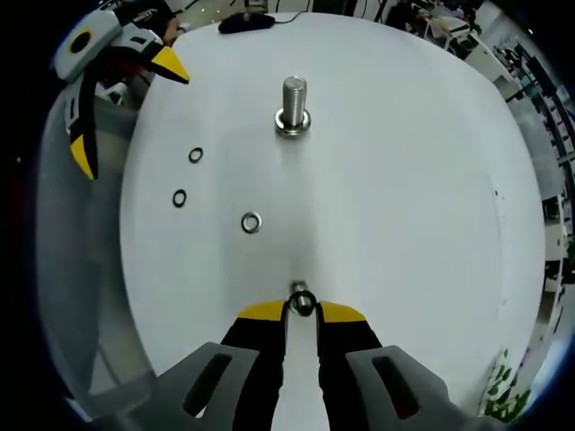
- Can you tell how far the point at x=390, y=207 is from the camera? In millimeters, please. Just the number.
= 176
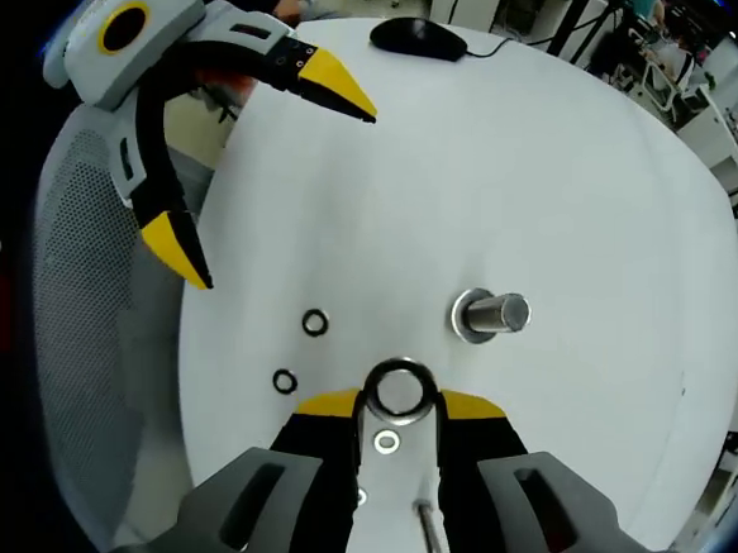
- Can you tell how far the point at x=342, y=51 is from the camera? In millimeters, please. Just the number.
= 230
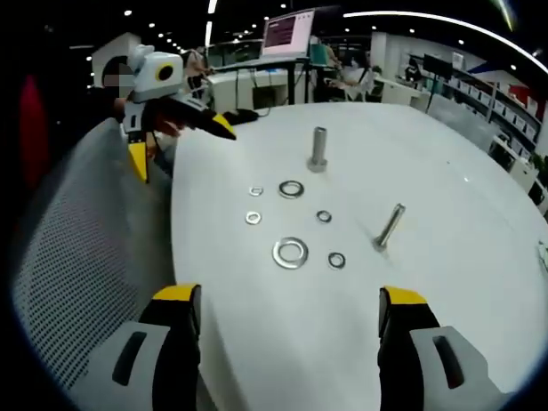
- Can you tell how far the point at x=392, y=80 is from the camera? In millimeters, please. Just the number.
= 2905
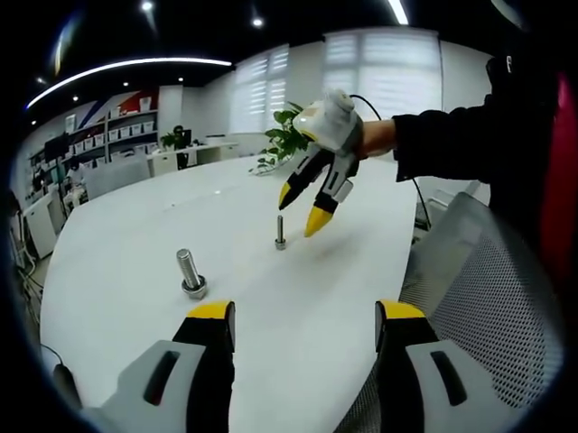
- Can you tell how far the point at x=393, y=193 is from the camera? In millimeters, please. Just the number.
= 697
